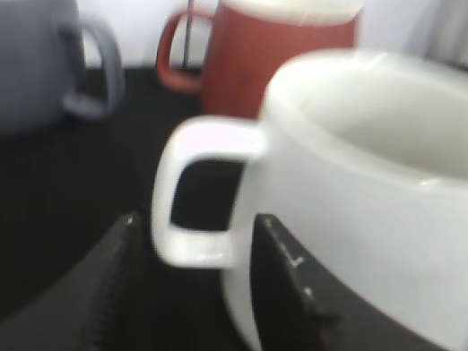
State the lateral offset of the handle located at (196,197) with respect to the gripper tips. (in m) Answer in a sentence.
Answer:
Compared with the fingertips, the handle located at (196,197) sits off to the side by 0.002 metres to the right.
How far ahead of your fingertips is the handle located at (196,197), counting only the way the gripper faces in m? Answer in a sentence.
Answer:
Ignoring sideways offset, the handle located at (196,197) is ahead of the fingertips along the gripper's pointing direction by 0.093 metres.
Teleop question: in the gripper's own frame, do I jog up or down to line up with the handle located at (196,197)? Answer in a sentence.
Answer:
For pointing at the handle located at (196,197), the required vertical shift in the gripper frame is down.
